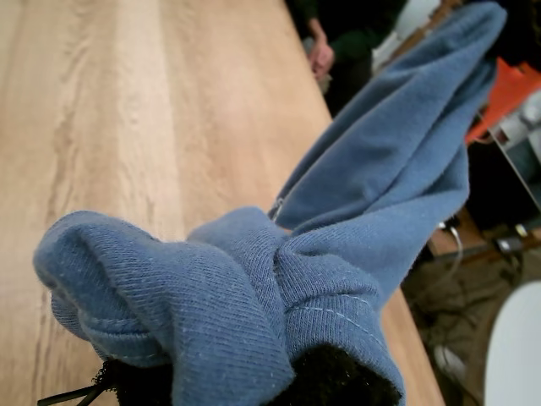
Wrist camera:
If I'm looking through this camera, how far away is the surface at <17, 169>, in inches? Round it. 13
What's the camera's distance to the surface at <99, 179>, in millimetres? 370
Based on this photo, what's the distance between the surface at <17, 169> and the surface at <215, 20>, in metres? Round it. 0.52
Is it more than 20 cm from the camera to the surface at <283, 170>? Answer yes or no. yes
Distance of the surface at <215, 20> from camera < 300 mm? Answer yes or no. no
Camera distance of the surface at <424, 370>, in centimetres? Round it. 42
